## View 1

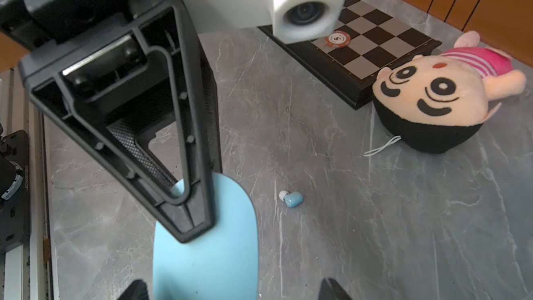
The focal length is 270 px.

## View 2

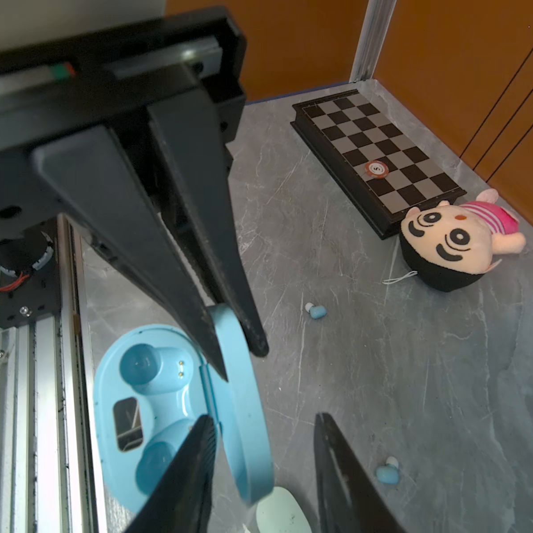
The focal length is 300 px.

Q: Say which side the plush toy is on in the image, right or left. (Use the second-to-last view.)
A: right
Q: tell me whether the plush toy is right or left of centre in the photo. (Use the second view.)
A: right
